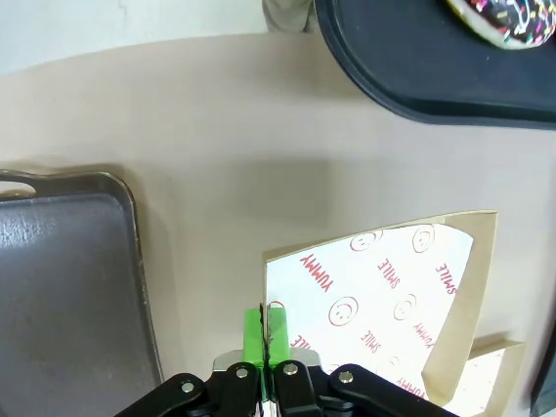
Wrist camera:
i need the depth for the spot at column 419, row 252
Estimated at 17.0cm.
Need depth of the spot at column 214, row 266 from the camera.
29.8cm.
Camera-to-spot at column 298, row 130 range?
Maybe 28.5cm.
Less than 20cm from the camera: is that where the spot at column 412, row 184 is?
no
